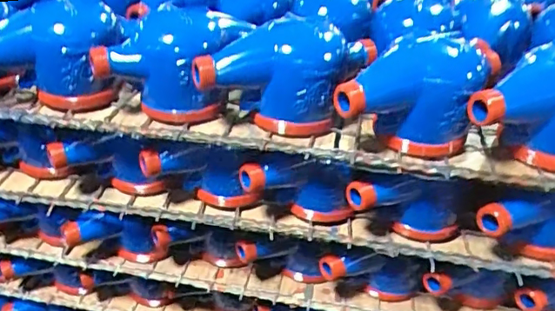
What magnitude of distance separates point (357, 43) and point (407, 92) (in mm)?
79

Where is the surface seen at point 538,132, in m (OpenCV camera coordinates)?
(0.202, -0.018, 0.379)

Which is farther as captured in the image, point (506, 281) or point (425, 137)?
point (506, 281)

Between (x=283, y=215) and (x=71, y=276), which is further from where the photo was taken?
(x=71, y=276)

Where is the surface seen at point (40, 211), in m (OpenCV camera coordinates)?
(-0.264, 0.063, 0.547)

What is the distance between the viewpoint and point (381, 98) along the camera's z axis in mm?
363

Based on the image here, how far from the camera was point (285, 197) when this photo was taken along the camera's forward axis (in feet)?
1.527

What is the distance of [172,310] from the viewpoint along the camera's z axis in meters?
0.619

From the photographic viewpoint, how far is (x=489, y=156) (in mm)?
406

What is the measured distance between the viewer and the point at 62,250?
563 millimetres

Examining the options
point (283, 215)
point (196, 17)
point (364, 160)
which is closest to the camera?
point (364, 160)

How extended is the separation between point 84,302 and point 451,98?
512 millimetres

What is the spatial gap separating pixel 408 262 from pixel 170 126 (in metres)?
0.271

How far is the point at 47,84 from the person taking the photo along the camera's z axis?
425mm

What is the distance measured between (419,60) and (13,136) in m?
0.396

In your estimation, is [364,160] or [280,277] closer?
[364,160]

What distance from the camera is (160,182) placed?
0.487m

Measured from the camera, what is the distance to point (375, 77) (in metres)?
0.362

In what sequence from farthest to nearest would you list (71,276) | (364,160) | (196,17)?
(71,276) > (196,17) > (364,160)

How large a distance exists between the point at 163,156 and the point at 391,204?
0.208 metres

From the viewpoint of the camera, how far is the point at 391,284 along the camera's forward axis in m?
0.514

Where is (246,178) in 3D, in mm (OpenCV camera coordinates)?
(-26, 20, 421)

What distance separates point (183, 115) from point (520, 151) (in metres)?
0.276
